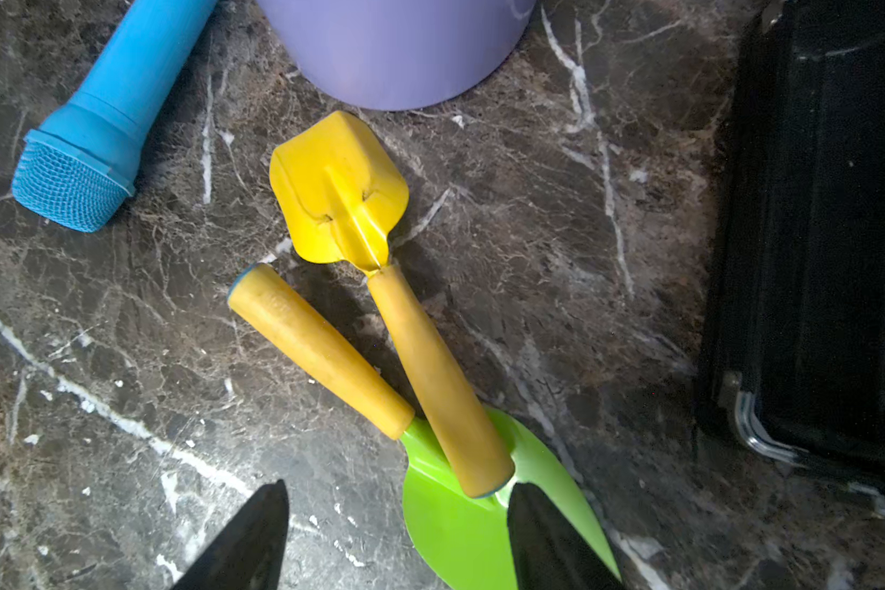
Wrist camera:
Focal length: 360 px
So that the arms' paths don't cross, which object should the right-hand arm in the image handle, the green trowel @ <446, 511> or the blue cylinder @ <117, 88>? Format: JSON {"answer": "the green trowel"}
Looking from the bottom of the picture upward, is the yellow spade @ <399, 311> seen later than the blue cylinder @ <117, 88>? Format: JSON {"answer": "no"}
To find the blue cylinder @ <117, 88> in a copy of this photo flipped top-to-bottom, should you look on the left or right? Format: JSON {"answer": "left"}
